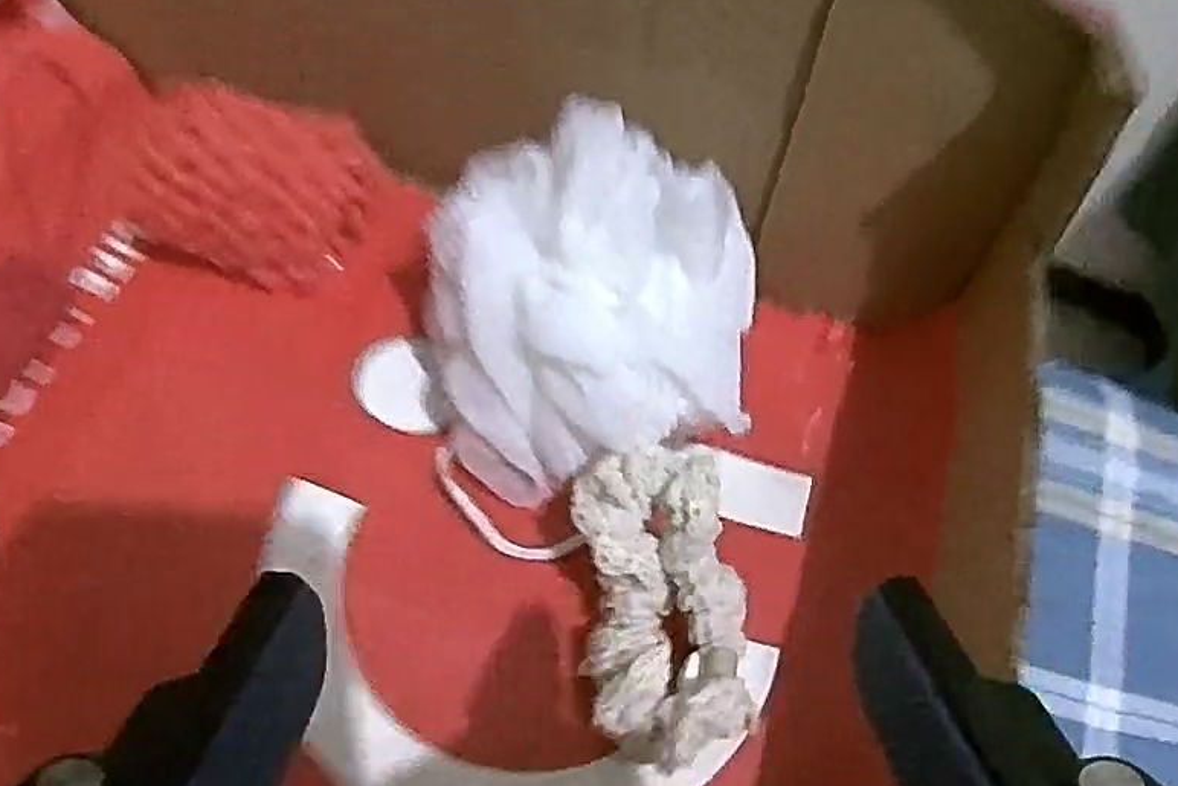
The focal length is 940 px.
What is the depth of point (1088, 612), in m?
0.25
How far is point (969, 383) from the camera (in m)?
0.25
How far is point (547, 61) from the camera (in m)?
0.27
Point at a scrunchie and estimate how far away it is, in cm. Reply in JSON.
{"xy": [661, 595], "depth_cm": 21.9}
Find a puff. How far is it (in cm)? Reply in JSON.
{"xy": [591, 306], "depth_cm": 23.1}
